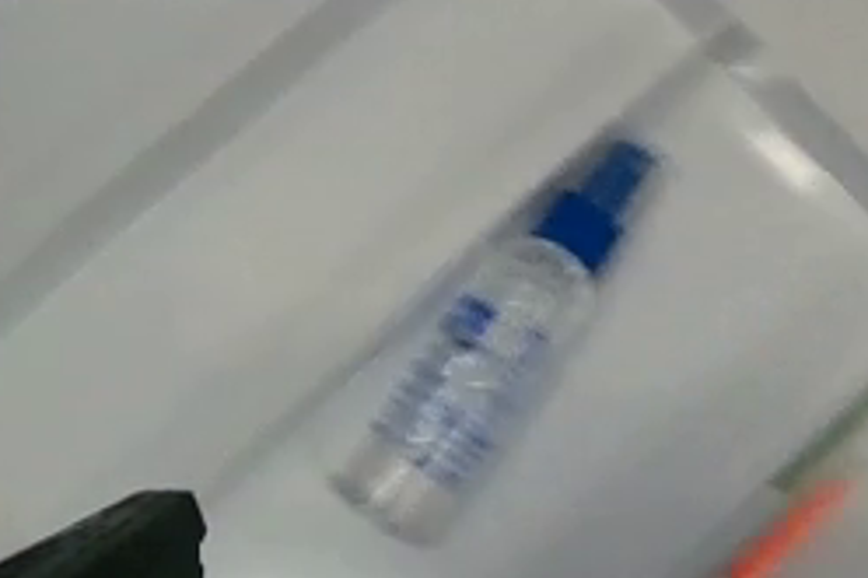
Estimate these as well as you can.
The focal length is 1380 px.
Question: Teleop here, how wide is the bottle at (484,369) so I can set the jaws?
Answer: 1.4in

Question: real length of the bottle at (484,369)?
Answer: 5.1in

Question: distance from camera to the bottle at (484,369)?
Answer: 15.6in

